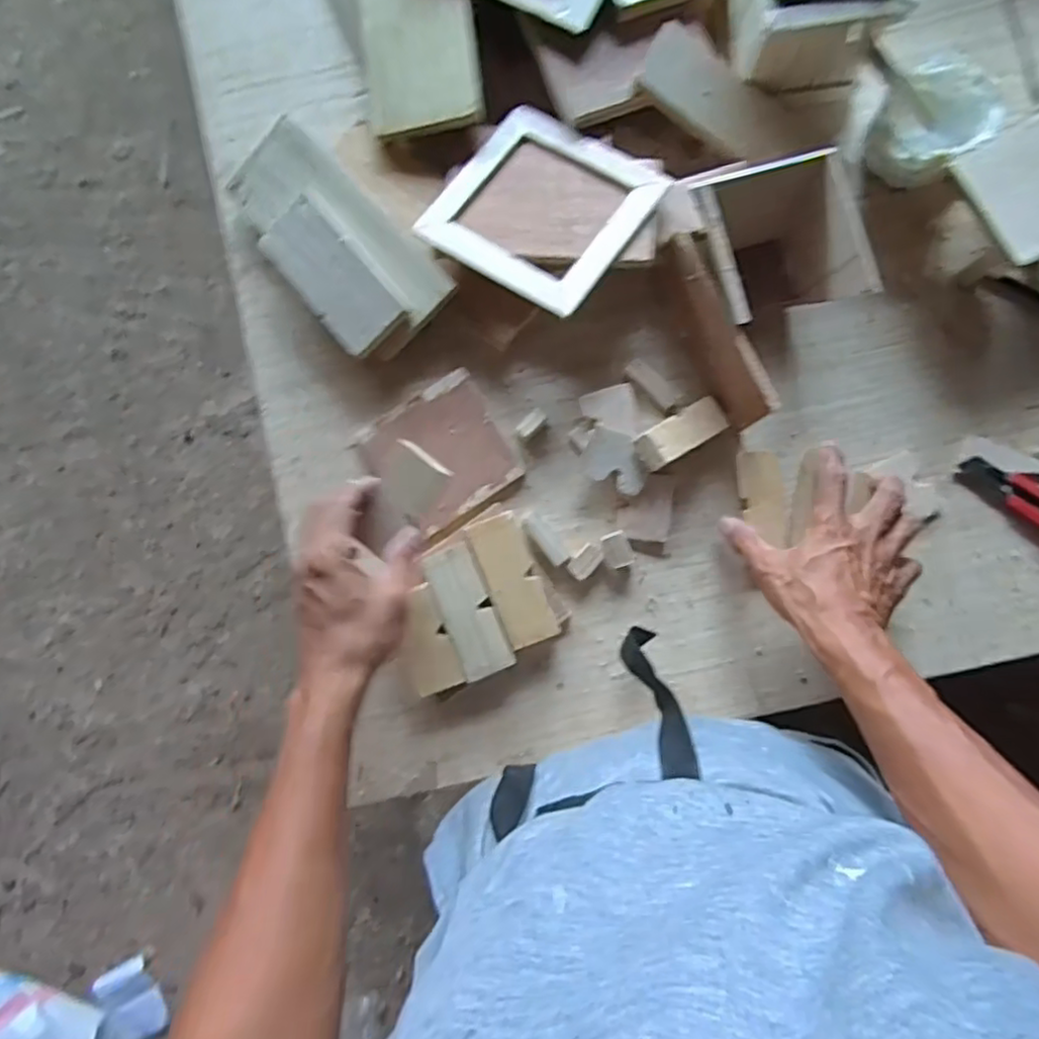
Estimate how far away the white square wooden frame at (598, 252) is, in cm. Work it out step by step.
Edge pixels: (463, 166), (621, 256)
True size ≈ 15.0 cm
Size in pixels = √((621 − 463)² + (256 − 166)²) = 182 px
Focal length ≈ 680 px
Depth = focal length × true size / size in pixels = 680 × 15.0 / 182 = 56.0 cm
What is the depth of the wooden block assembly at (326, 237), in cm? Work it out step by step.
Edge pixels: (246, 156), (418, 331)
True size ≈ 20.9 cm
Size in pixels = √((418 − 246)² + (331 − 156)²) = 245 px
Depth = focal length × true size / size in pixels = 680 × 20.9 / 245 = 58.0 cm
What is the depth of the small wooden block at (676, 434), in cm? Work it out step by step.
Edge pixels: (639, 458), (721, 409)
True size ≈ 8.0 cm
Size in pixels = √((721 − 639)² + (458 − 409)²) = 96 px
Depth = focal length × true size / size in pixels = 680 × 8.0 / 96 = 56.7 cm
